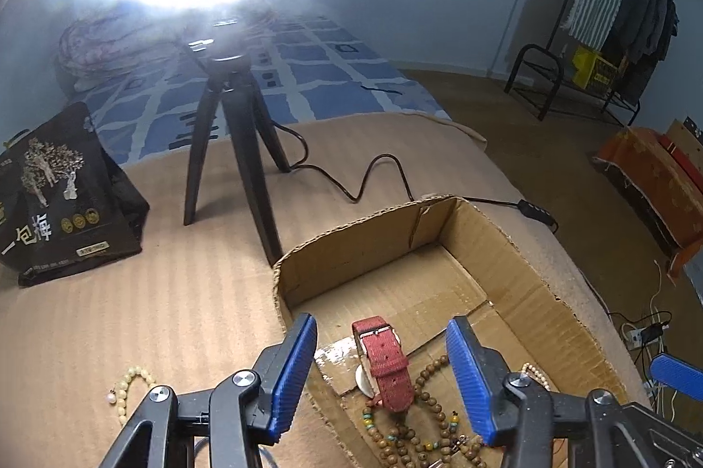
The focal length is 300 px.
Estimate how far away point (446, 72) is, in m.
1.577
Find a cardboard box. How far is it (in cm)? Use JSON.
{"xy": [420, 264], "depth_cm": 26.4}
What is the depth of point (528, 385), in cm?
7.1
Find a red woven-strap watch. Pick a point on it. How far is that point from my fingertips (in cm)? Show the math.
Where the fingertips would meet: pixel (378, 322), depth ~ 13.1 cm
Red woven-strap watch: pixel (377, 338), depth ~ 15.8 cm
Ahead = object depth - fingertip depth = 15.8 - 13.1 = 2.7 cm
Right of the fingertips ~ -0.1 cm
Down from the fingertips ~ 1.6 cm
Straight-line distance = sqrt(ahead**2 + right**2 + down**2) = sqrt(2.7**2 + (-0.1)**2 + 1.6**2) = 3.1 cm
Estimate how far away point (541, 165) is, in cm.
108.4
